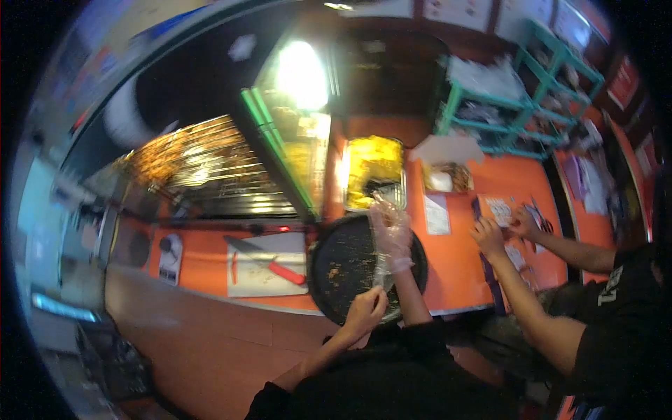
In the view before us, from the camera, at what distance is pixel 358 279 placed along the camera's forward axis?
619 millimetres

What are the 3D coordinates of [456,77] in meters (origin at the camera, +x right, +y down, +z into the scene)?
(0.336, -0.401, 0.454)

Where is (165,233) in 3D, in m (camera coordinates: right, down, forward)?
(-0.801, 0.072, 0.745)

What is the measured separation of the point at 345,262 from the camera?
626 millimetres

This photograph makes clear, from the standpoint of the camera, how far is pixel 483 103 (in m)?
0.521

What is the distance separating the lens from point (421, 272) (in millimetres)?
570

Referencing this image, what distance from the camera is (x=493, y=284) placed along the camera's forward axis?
525 millimetres

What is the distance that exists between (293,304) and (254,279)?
0.175m

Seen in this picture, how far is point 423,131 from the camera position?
3.808ft

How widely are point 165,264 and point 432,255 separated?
107.1cm

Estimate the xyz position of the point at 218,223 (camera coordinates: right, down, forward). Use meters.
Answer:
(-0.441, 0.023, 0.697)

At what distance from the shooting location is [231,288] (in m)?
0.666

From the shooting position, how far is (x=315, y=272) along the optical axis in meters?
0.610

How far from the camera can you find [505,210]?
0.587 meters

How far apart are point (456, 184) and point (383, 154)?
28.0cm

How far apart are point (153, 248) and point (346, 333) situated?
0.971m

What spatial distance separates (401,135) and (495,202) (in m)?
0.629

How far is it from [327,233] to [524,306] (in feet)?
1.910
